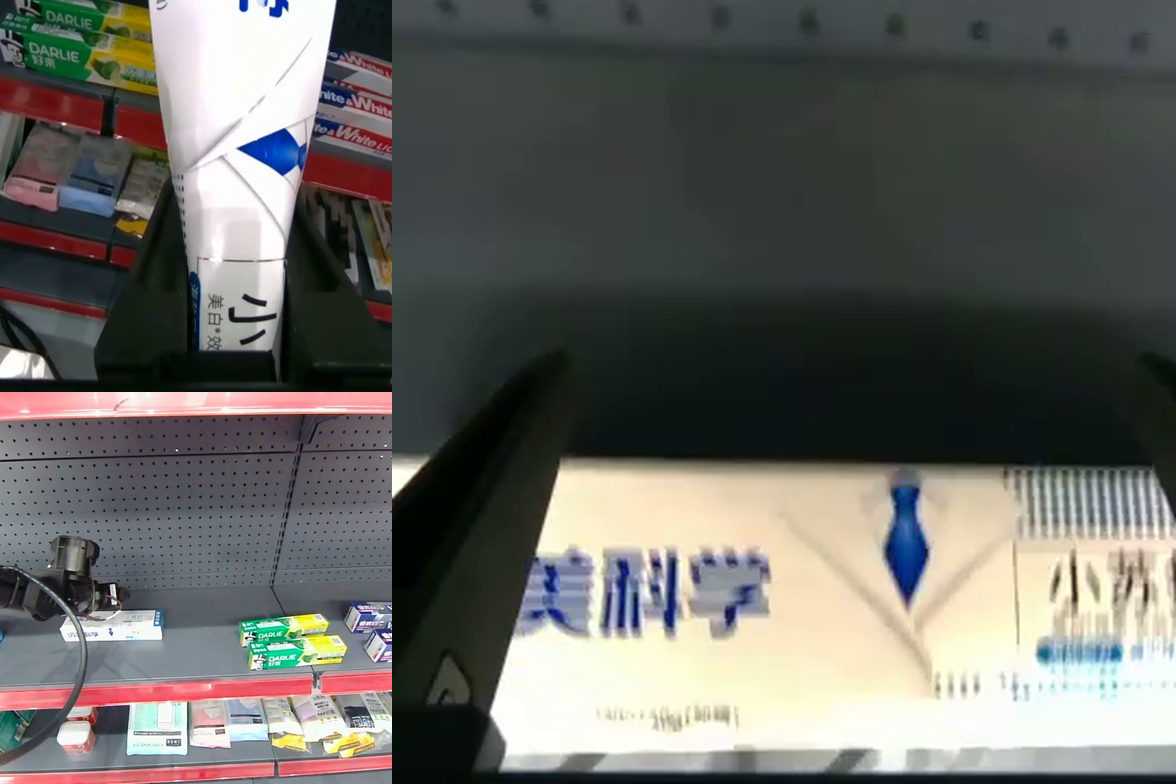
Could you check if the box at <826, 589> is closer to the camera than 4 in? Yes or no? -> No.
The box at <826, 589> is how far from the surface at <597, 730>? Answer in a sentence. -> The box at <826, 589> lies at a distance from the surface at <597, 730> of about 2 in.
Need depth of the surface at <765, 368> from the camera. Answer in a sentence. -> As far as I can tell, the surface at <765, 368> is 8 in from the camera.
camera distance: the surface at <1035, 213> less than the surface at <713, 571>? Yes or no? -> No.
